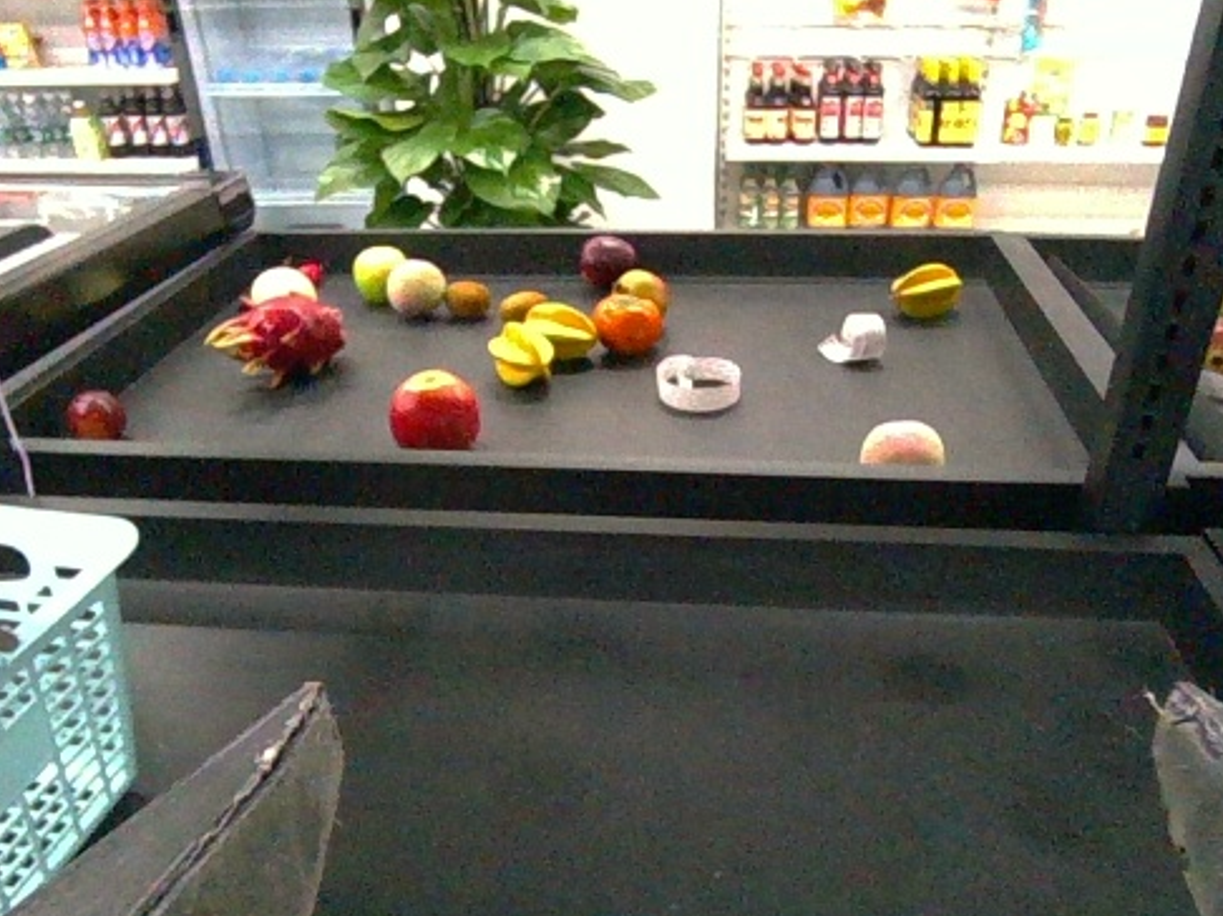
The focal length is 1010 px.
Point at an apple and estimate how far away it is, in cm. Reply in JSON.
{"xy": [431, 406], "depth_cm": 105.6}
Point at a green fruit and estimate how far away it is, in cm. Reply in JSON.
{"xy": [371, 270], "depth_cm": 147.5}
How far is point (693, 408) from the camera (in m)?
1.160
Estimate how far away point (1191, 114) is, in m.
0.643
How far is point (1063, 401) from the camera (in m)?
1.127
